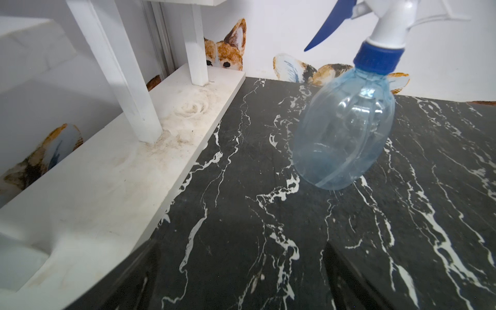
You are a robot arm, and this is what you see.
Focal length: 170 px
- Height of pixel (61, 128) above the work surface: 1.7 centimetres
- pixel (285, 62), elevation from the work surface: 2.5 centimetres
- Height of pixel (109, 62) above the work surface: 11.2 centimetres
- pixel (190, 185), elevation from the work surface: 0.0 centimetres
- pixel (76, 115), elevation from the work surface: 2.1 centimetres
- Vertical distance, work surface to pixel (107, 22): 14.2 centimetres
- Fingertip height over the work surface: 7.6 centimetres
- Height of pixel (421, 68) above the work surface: 4.1 centimetres
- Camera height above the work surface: 17.9 centimetres
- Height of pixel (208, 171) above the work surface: 0.0 centimetres
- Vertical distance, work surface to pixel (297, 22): 9.9 centimetres
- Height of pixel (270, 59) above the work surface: 3.0 centimetres
